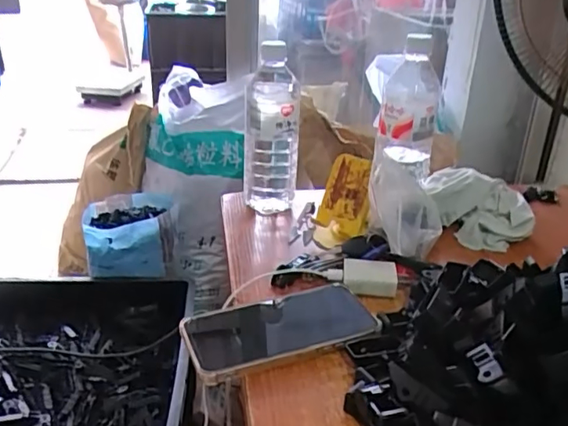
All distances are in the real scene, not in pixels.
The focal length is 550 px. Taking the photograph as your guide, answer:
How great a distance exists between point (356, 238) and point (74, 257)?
118.3 cm

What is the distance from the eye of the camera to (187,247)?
1.250 metres

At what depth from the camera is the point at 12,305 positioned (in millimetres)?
1041

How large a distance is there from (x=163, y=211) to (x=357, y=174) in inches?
23.54

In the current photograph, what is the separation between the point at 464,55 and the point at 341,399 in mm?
1505

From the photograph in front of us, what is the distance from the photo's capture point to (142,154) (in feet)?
4.276

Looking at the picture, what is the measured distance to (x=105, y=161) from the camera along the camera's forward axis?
1.361m

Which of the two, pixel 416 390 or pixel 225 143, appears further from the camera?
pixel 225 143

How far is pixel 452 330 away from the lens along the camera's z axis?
0.419 meters

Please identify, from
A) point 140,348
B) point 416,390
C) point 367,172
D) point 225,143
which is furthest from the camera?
point 225,143

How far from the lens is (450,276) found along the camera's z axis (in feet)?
1.636

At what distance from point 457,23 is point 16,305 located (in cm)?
138.0

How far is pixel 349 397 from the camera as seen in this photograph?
0.405 m

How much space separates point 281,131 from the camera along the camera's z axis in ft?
2.105

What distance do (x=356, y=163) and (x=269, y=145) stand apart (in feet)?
0.357

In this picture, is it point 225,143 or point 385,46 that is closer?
point 225,143

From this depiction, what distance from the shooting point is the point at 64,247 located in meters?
1.571

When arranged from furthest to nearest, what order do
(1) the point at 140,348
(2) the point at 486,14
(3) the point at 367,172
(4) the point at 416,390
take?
(2) the point at 486,14
(1) the point at 140,348
(3) the point at 367,172
(4) the point at 416,390

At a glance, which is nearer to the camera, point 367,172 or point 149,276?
point 367,172

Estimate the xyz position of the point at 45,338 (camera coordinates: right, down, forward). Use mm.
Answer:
(-428, 225, 975)

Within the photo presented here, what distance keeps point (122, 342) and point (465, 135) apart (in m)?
1.204

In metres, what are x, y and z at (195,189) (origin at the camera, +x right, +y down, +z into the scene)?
(-0.196, -0.053, 1.213)

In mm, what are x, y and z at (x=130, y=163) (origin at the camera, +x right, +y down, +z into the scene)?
(-371, -120, 1317)
